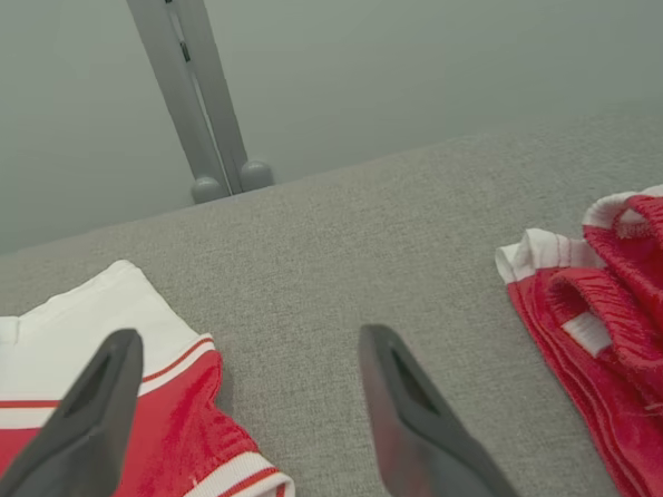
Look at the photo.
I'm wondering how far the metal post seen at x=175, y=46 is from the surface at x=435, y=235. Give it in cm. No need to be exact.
42 cm.
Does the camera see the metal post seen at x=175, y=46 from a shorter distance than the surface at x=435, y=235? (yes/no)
No.
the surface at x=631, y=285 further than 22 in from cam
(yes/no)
No.
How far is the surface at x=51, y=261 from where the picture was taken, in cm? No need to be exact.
37 cm.
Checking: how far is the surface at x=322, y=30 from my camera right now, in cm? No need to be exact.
62 cm.
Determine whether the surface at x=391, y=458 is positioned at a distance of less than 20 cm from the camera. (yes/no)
Yes.
